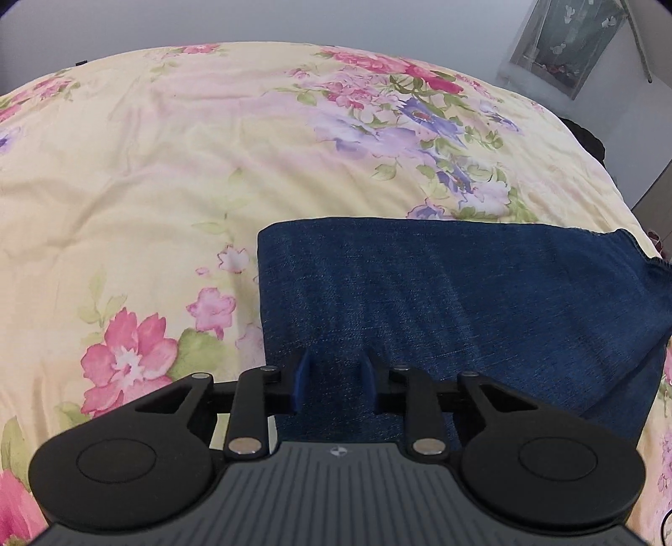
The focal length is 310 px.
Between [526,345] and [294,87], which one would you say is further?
[294,87]

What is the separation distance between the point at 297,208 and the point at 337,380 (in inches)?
5.77

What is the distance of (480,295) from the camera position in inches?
8.95

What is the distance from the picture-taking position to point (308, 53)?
0.445m

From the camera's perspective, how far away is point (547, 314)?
233 millimetres

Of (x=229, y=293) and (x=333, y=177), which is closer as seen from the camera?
(x=229, y=293)

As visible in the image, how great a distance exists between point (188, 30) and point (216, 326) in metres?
1.647

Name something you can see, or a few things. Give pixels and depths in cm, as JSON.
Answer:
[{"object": "jeans", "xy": [462, 303], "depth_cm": 22.0}]

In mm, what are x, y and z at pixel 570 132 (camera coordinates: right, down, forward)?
(616, -387, 583)

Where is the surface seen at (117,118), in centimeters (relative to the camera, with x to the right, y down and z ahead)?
(-26.2, -19.2, 26.7)

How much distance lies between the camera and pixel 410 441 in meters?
0.061

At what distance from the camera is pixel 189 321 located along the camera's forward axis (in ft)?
0.602

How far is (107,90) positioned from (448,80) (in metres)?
0.609

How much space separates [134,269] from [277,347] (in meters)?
0.121

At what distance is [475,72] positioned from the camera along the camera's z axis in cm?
151.1

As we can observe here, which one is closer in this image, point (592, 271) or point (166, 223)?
point (166, 223)

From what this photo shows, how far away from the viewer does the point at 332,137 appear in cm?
30.5

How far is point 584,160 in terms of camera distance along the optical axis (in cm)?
50.3
